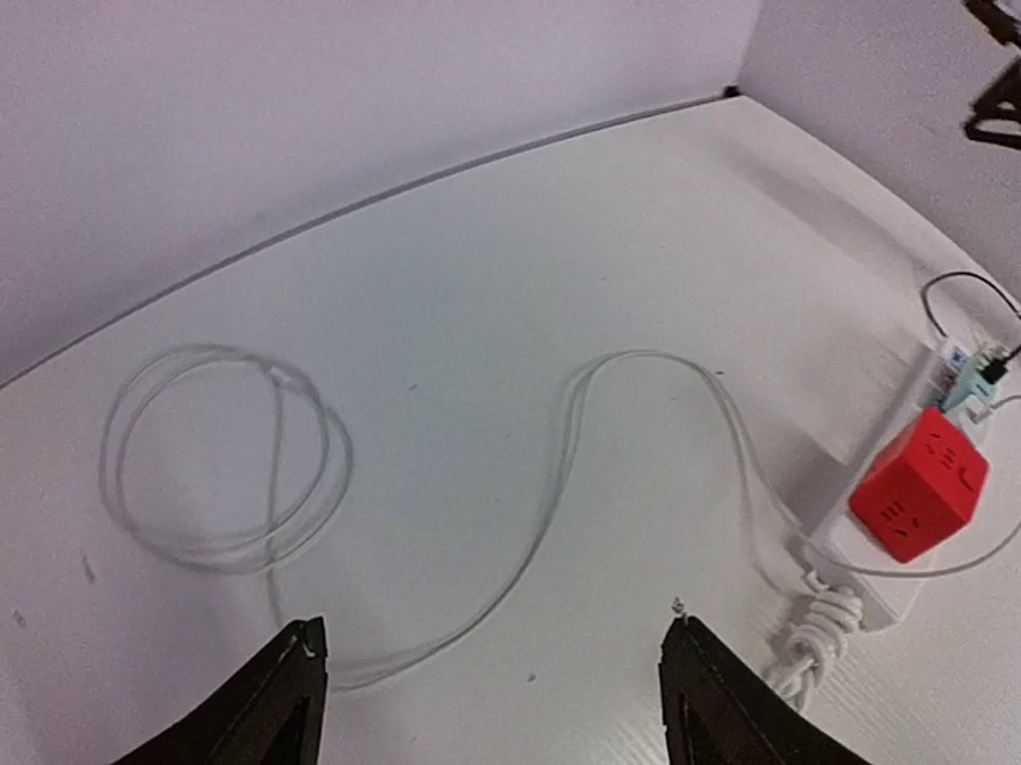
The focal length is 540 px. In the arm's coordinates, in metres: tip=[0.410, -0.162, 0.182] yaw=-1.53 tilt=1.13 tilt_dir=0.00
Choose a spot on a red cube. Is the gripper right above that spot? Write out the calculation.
Red cube: at (916, 498)
Going straight down, the gripper lands at: (464, 711)
Gap right in the picture ~ 0.239 m
Gap up in the picture ~ 0.076 m
Picture right, in the arm's axes = (cos(yaw), sin(yaw)) = (cos(-1.53), sin(-1.53)) = (0.041, -0.999)
Picture up, in the arm's axes = (-sin(yaw), cos(yaw)) = (0.999, 0.041)
Move = gap right * picture right + gap up * picture up = 0.239 * (0.041, -0.999) + 0.076 * (0.999, 0.041) = (0.086, -0.236) m
New position = tip + move = (0.410, -0.162) + (0.086, -0.236) = (0.496, -0.398) m
Length of the move = sqrt(0.086**2 + (-0.236)**2) = 0.251 m
Lined up (within 0.02 m)? 0.251 >= 0.02, so no
